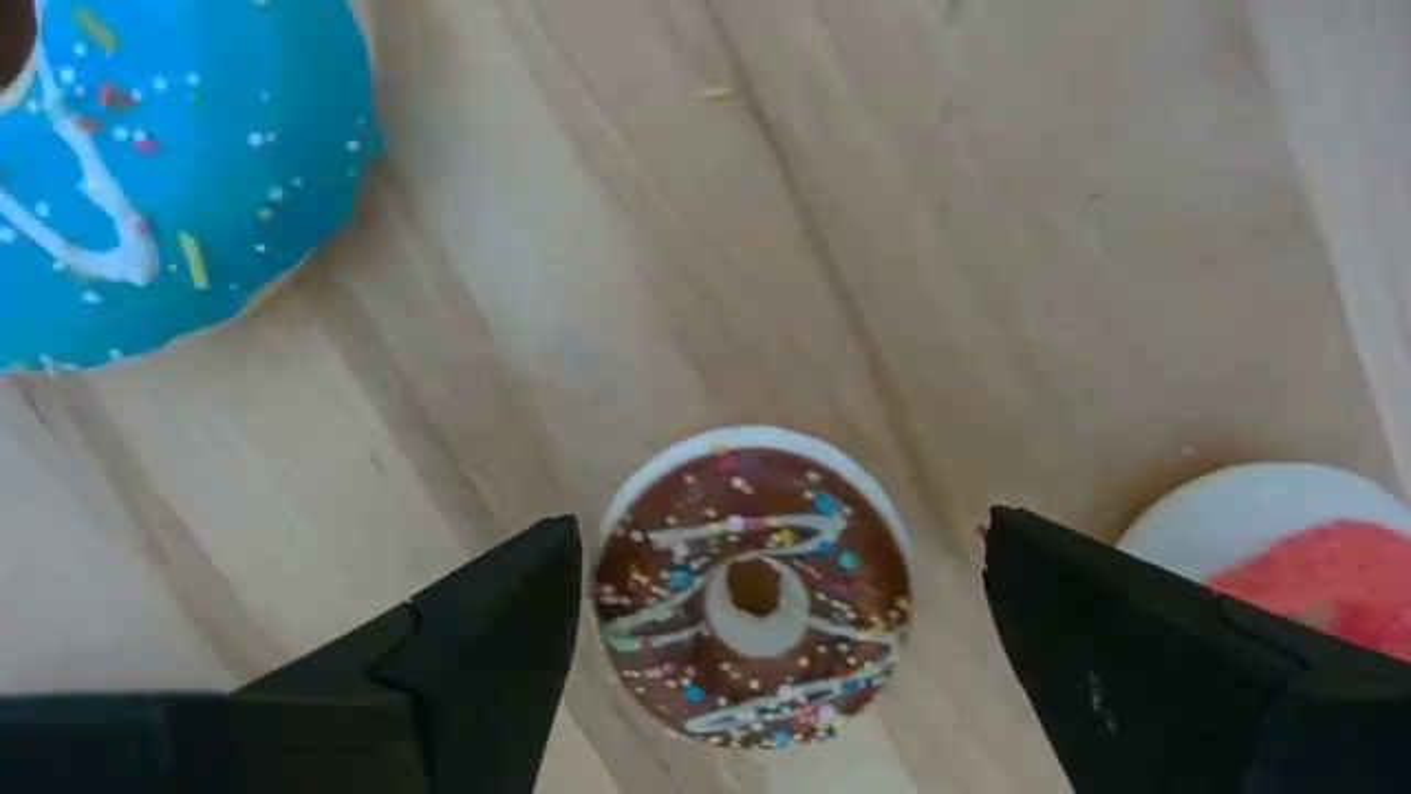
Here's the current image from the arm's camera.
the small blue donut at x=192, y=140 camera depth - 8 cm
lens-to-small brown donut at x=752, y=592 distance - 10 cm
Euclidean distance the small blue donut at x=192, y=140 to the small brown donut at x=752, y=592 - 9 cm
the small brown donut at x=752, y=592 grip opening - 4 cm
